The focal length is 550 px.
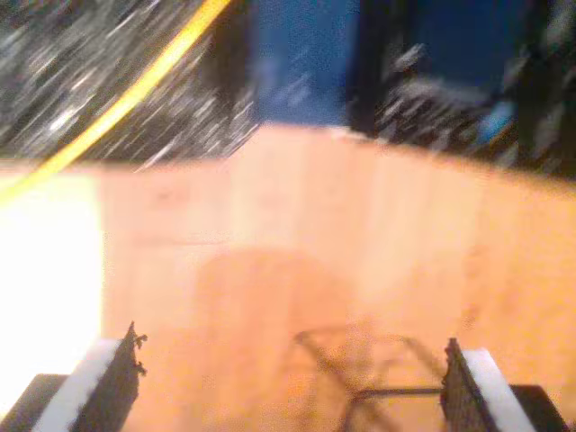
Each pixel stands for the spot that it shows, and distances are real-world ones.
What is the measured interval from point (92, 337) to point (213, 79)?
0.148 m

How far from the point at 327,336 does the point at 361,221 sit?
79 millimetres

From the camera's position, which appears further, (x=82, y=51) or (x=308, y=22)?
(x=308, y=22)

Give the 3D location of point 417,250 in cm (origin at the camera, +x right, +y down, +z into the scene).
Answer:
(8.3, 2.5, 37.0)

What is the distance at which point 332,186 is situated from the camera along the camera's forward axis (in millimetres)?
324

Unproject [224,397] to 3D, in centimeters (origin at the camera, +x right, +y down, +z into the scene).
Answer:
(-4.3, 11.2, 33.6)

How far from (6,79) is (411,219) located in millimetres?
243

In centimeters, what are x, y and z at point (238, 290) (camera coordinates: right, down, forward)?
(-3.3, 4.4, 31.8)

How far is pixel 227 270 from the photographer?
1.021 ft

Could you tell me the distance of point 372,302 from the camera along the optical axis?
1.201 ft

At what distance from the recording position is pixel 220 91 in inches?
10.53

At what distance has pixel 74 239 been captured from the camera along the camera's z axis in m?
0.271

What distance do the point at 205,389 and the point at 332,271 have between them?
0.341 ft

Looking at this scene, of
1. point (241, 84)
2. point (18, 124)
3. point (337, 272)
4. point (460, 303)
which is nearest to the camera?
point (18, 124)

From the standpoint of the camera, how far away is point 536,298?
44.4 centimetres

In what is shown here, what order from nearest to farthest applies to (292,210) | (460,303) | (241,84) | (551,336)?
(241,84) → (292,210) → (460,303) → (551,336)

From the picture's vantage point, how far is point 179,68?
0.841 ft

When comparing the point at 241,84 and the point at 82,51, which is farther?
the point at 241,84

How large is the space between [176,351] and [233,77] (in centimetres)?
15.6

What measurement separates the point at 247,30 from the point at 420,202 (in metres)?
0.162

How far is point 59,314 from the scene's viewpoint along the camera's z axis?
278 mm

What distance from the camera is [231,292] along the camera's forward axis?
317 mm

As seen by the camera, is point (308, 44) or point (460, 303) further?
point (460, 303)
